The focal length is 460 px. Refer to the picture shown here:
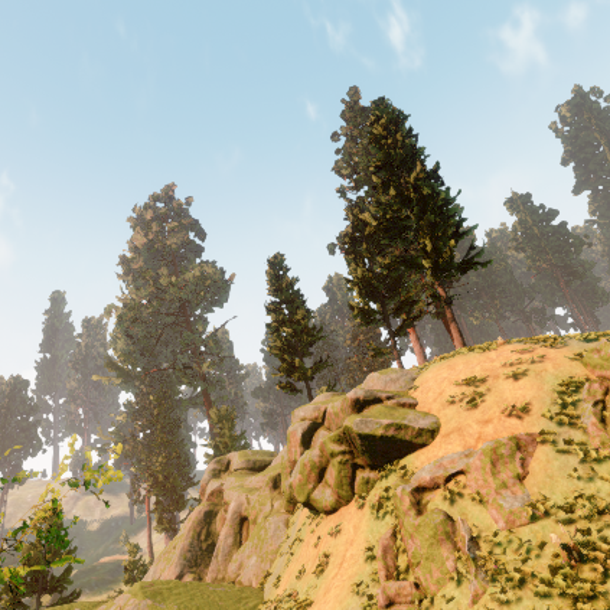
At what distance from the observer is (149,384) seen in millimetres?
71347

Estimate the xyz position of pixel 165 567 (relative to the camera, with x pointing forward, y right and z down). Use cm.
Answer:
(2931, -907, 1678)

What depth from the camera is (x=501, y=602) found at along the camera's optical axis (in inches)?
441

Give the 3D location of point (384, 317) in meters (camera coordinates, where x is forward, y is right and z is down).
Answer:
(34.81, 5.63, 0.93)

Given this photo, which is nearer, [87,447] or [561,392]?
[561,392]

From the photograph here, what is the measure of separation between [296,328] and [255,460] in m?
10.7

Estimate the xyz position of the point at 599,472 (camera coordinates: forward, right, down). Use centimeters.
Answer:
(1258, 724, 416)

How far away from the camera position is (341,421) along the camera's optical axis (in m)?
21.0

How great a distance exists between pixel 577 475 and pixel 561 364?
14.6ft

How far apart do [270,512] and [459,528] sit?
14848 mm

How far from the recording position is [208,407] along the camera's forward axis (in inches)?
2702

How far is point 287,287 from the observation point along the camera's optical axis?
3972 cm

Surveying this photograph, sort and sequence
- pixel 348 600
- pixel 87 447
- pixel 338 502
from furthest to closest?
1. pixel 87 447
2. pixel 338 502
3. pixel 348 600

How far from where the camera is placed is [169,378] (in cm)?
7296

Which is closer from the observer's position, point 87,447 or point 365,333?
point 365,333

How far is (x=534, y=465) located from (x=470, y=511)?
2135 millimetres

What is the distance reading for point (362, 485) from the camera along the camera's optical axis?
17166 mm

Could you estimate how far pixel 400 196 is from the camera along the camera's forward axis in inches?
998

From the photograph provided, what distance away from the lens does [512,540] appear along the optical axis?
40.4ft

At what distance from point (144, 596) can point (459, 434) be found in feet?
46.5

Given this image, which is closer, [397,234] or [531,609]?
[531,609]

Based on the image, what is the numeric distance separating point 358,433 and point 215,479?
23.5 m

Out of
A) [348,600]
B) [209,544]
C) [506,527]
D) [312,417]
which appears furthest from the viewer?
[209,544]
